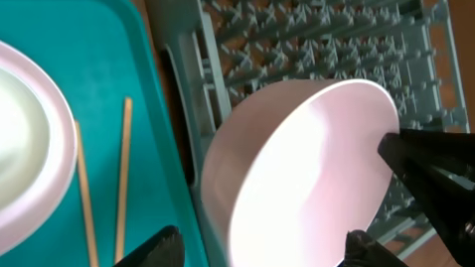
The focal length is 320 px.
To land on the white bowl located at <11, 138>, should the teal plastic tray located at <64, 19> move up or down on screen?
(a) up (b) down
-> b
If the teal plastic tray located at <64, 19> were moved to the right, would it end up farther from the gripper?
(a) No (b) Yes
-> a
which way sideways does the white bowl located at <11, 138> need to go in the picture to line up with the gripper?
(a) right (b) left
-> a
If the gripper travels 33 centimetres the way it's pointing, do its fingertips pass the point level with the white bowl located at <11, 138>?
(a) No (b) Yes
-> b
